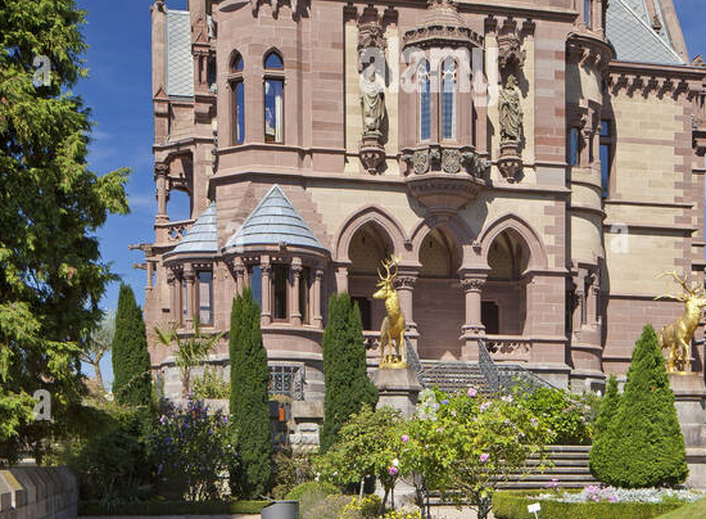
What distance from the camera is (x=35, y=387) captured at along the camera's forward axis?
19894 mm

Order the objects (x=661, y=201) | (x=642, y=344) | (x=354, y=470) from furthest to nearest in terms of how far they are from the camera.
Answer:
(x=661, y=201), (x=642, y=344), (x=354, y=470)

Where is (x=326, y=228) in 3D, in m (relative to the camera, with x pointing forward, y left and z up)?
(40.34, 0.91, 1.14)

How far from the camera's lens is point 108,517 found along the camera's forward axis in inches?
1023

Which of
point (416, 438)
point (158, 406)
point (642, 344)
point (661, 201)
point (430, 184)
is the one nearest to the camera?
point (416, 438)

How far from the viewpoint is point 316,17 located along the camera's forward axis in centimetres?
4039

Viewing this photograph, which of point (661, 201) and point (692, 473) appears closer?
point (692, 473)

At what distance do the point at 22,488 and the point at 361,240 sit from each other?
25412 millimetres

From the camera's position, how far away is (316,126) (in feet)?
133

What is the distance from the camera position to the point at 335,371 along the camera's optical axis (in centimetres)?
3227

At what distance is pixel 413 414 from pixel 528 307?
1140 centimetres

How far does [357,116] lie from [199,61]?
10.5 metres

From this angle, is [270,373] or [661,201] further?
[661,201]

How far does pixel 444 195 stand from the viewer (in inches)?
1583

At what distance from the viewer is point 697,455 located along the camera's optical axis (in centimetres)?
2791

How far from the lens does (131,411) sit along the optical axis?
1183 inches

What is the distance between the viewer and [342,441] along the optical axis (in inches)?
1038

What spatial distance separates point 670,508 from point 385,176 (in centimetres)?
1980

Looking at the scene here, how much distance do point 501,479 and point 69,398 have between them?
1122 centimetres

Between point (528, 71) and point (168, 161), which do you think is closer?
point (528, 71)

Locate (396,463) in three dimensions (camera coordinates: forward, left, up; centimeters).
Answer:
(1645, -63, -286)

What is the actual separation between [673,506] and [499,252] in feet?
69.4

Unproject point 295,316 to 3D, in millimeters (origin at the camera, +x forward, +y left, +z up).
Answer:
(38702, 1884, -1877)
